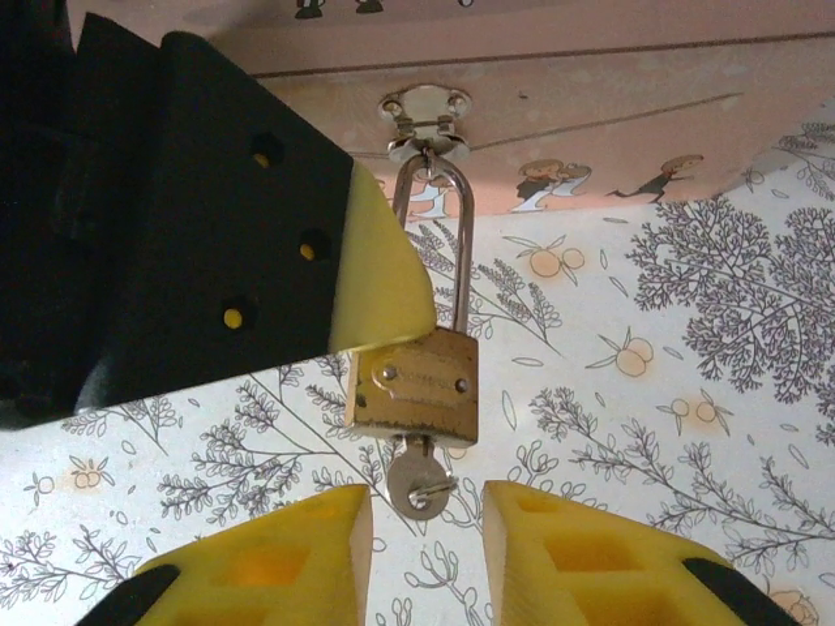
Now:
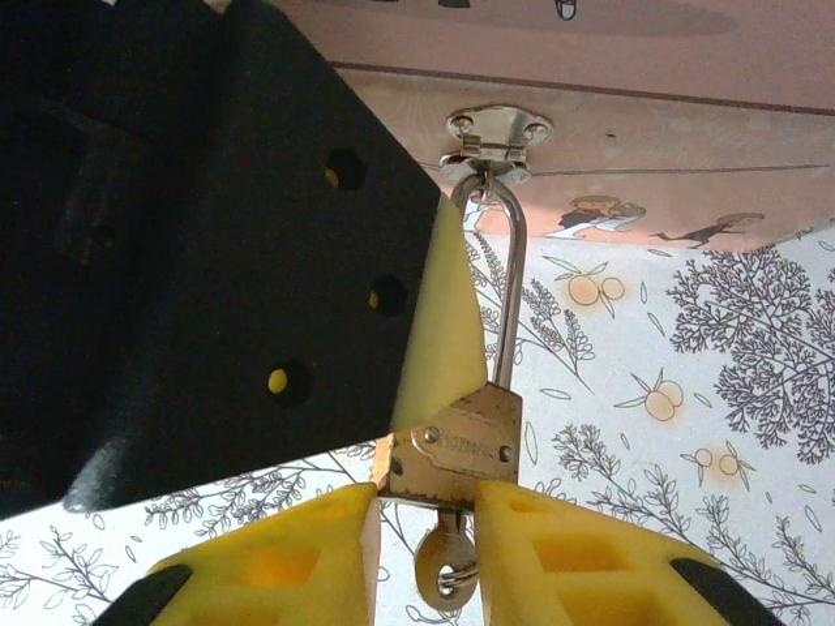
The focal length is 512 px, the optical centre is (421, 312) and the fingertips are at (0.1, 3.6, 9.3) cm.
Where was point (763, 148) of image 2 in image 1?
[665, 86]
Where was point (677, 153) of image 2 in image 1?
[591, 104]
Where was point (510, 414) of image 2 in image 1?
[465, 352]
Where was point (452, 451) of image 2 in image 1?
[409, 385]
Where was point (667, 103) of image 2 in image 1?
[561, 59]
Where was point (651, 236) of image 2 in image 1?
[608, 196]
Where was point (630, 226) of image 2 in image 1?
[584, 187]
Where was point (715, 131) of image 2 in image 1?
[613, 77]
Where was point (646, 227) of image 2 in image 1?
[599, 186]
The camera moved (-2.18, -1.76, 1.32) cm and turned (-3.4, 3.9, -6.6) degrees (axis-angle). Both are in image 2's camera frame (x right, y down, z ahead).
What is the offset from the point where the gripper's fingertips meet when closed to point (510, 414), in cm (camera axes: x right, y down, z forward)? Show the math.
Same point in image 1: (465, 352)
Lens distortion: small
Without the rotation = (465, 352) rotated by (3.4, -3.9, 6.6) degrees = (427, 324)
Parallax in y = 324 - 414 = -90 px
Pixels from centre = 324 - 312 = 12 px
Depth = (focal length * move down - pixels from centre * move ahead) / parallax = (512 * (-1.76) - 12 * 1.32) / (-90) = (-901.12 - 15.84) / (-90) = -916.96 / (-90) = 10.2 cm
Right of the camera = (x - centre x) * depth / focal length = (510 - 421) * 10.2 / 512 = 1.8 cm
Down from the camera = (y - centre y) * depth / focal length = (414 - 312) * 10.2 / 512 = 2.0 cm
Offset = (right, down, depth) - fingertips = (1.8, 2.0, 10.2) - (0.1, 3.6, 9.3) = (1.7, -1.6, 0.9) cm
Is that point where the fingertips would close? maybe
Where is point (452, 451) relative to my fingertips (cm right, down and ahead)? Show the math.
Same point in image 1: (409, 385)
Lens distortion: small
Without the rotation = (409, 385) rotated by (3.4, -3.9, 6.6) degrees = (368, 351)
Parallax in y = 351 - 451 = -100 px
Pixels from centre = 351 - 312 = 39 px
Depth = (focal length * move down - pixels from centre * move ahead) / parallax = (512 * (-1.76) - 39 * 1.32) / (-100) = (-901.12 - 51.48) / (-100) = -952.6 / (-100) = 9.5 cm
Right of the camera = (x - centre x) * depth / focal length = (452 - 421) * 9.5 / 512 = 0.6 cm
Down from the camera = (y - centre y) * depth / focal length = (451 - 312) * 9.5 / 512 = 2.6 cm
Offset = (right, down, depth) - fingertips = (0.6, 2.6, 9.5) - (0.1, 3.6, 9.3) = (0.5, -1.0, 0.2) cm
Is that point where the fingertips would close? maybe
